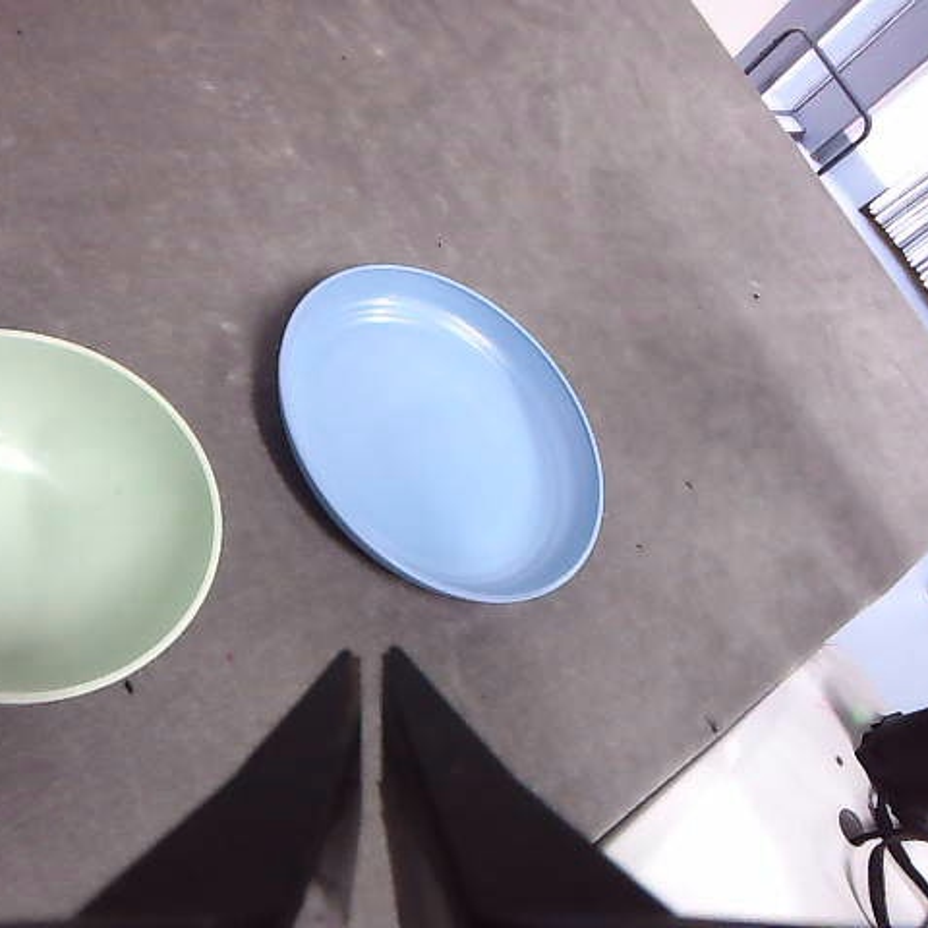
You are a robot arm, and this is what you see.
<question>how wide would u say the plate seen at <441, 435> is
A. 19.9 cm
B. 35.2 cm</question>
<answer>A</answer>
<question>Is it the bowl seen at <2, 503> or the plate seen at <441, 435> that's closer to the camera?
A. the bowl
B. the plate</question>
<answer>A</answer>
